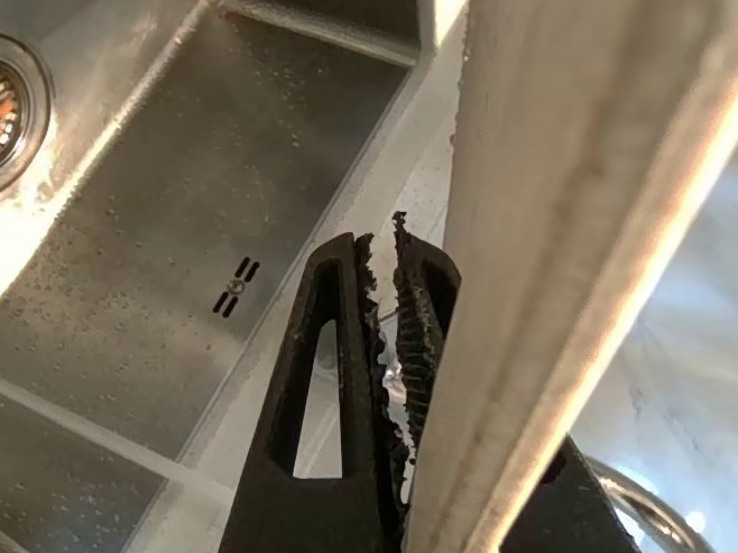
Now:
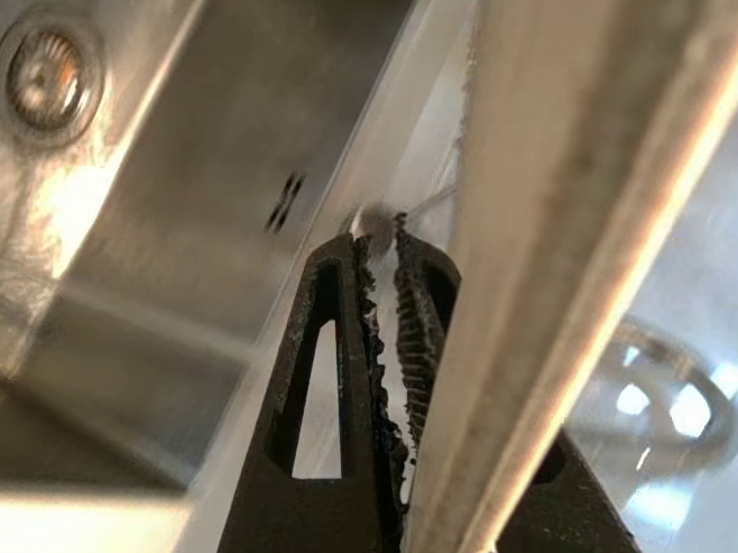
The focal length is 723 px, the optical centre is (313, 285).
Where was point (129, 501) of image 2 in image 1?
out of view
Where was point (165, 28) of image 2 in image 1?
[124, 78]
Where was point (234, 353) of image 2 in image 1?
[154, 464]
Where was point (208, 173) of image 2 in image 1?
[152, 243]
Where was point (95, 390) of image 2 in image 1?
out of view
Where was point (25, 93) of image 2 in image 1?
out of view
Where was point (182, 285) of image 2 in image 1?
[106, 368]
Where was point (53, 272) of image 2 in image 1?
out of view
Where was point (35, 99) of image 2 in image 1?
out of view
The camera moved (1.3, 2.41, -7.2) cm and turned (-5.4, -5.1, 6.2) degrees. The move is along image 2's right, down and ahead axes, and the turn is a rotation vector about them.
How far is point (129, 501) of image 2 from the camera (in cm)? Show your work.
Match in image 1: out of view, so can't triangulate
Depth by eye ≈ 47.4 cm
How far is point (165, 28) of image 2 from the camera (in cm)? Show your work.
Match in image 1: (124, 78)
Lens distortion: small
Corrected for the turn = (124, 78) rotated by (5.4, 5.1, -6.2) degrees = (162, 26)
Shift in x = 162 - 165 = -3 px, too small to triangulate
Depth by eye ≈ 65.9 cm
